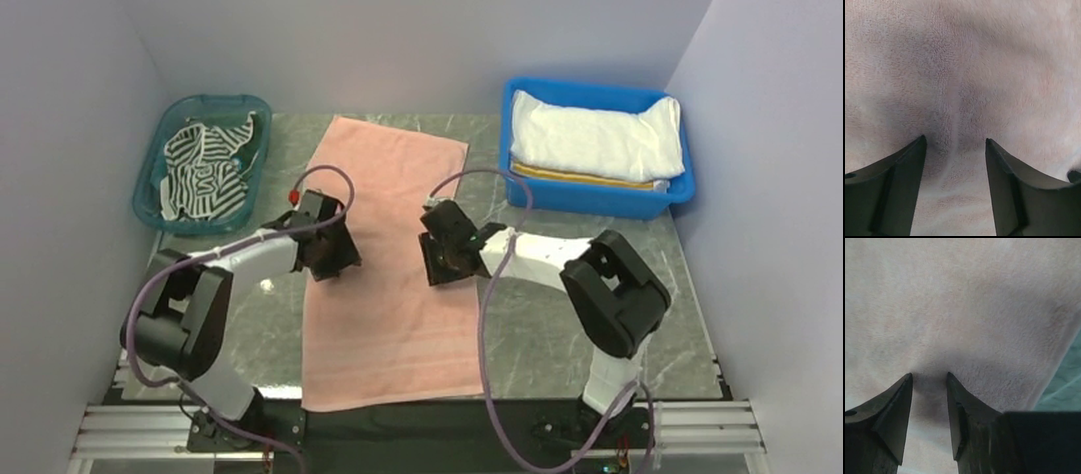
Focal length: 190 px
Query: What's the distance between the gripper's fingertips and the pink towel seen at [922, 297]? Roughly is fine.
Result: Approximately 6cm.
